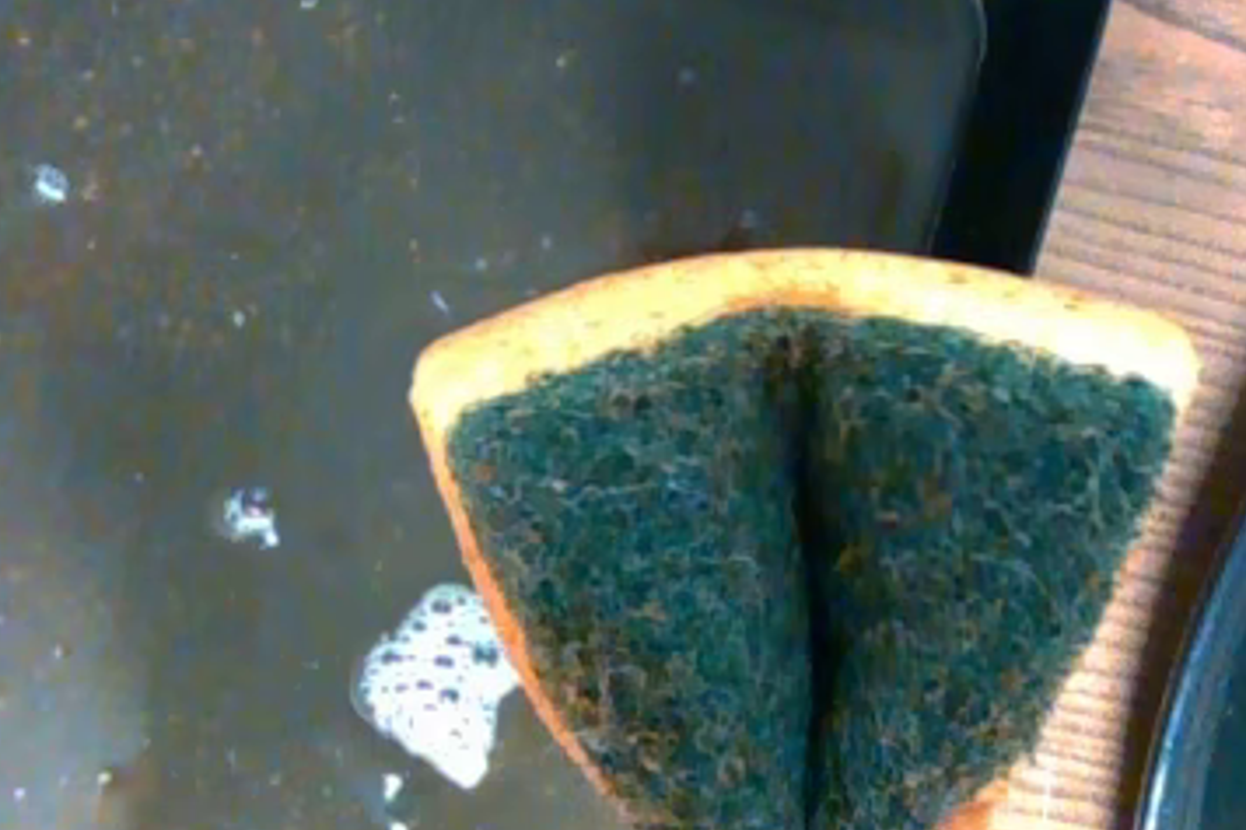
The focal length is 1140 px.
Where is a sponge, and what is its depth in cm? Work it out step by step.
Pixel: (796, 457)
Endpoints: (562, 742), (1164, 460)
Size in pixels = sqrt((1164 - 562)^2 + (742 - 460)^2) = 665 px
Actual size: about 4.5 cm
Distance from the camera = focal length * actual size / size in pixels = 1140 * 4.5 / 665 = 7.7 cm
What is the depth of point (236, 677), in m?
0.196
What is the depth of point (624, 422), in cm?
7.6
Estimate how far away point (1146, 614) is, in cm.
21.8
